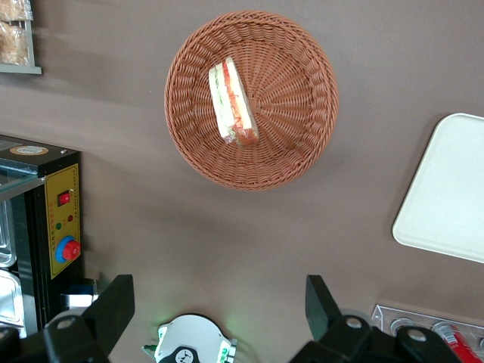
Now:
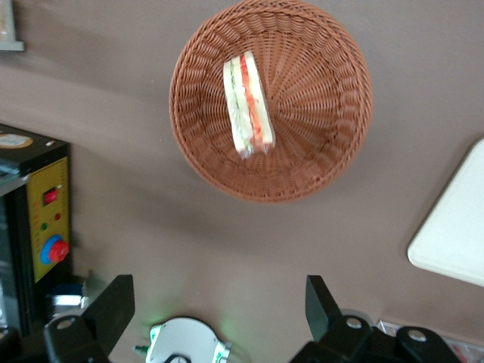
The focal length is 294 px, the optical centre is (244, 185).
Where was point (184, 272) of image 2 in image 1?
[187, 268]
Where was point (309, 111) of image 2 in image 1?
[287, 105]
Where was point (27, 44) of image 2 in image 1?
[44, 69]
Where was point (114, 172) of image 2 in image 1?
[120, 176]
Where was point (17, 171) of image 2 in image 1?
[35, 172]
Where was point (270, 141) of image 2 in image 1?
[250, 128]
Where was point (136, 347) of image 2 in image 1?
[145, 346]
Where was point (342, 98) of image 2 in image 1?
[314, 92]
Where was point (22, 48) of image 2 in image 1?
[40, 72]
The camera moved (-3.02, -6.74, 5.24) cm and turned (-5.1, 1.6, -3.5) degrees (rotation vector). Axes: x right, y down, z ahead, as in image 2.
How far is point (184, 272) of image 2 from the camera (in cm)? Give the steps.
Match in image 1: (187, 268)
Lens distortion: small
Corrected for the turn = (187, 268) rotated by (5.1, -1.6, 3.5) degrees = (176, 237)
Disparity in y = 237 - 272 = -35 px
Pixels from centre = 237 - 185 = 52 px
Depth = (focal length · move down - pixels from centre · move ahead) / disparity = (294 · (-6.74) - 52 · 5.24) / (-35) = (-1981.56 - 272.48) / (-35) = -2254.04 / (-35) = 64.4 cm
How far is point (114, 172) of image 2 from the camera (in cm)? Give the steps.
Match in image 1: (120, 176)
Lens distortion: small
Corrected for the turn = (120, 176) rotated by (5.1, -1.6, 3.5) degrees = (111, 141)
Disparity in y = 141 - 172 = -31 px
Pixels from centre = 141 - 185 = -44 px
Depth = (focal length · move down - pixels from centre · move ahead) / disparity = (294 · (-6.74) - (-44) · 5.24) / (-31) = (-1981.56 - (-230.56)) / (-31) = -1751 / (-31) = 56.5 cm
